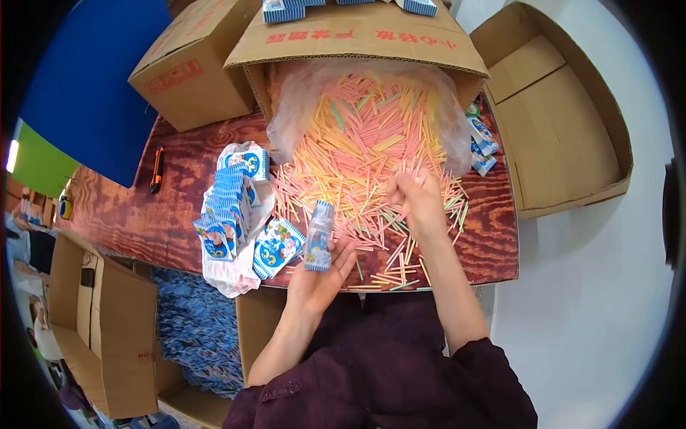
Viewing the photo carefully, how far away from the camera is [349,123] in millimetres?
412

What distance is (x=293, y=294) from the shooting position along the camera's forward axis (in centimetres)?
31.1

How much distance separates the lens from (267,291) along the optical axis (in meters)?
0.457

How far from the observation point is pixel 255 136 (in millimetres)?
486

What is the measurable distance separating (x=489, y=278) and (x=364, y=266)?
0.293 m

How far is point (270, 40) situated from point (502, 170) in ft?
1.912

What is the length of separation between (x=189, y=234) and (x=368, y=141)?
1.503ft

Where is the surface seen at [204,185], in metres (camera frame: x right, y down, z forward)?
(-0.340, -0.067, 0.460)

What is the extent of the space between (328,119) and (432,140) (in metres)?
0.219

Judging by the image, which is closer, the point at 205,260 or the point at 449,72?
the point at 449,72

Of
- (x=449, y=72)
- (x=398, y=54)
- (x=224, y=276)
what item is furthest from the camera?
(x=224, y=276)

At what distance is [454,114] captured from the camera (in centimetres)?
31.4

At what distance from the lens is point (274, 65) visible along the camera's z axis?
14.24 inches

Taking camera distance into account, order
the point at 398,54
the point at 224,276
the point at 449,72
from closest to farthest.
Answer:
1. the point at 398,54
2. the point at 449,72
3. the point at 224,276

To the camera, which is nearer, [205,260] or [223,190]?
[223,190]

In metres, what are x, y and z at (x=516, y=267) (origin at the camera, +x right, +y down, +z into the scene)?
(0.422, 0.131, 0.409)

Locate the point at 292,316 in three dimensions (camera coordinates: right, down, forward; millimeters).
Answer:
(-78, 156, 305)

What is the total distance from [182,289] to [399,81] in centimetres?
81.9

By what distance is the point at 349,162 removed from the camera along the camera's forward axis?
1.389 ft

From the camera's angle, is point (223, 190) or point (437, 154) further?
point (437, 154)

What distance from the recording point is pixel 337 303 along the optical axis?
52.6 centimetres

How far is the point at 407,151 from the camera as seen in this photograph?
424mm

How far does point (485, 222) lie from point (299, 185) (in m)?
0.424
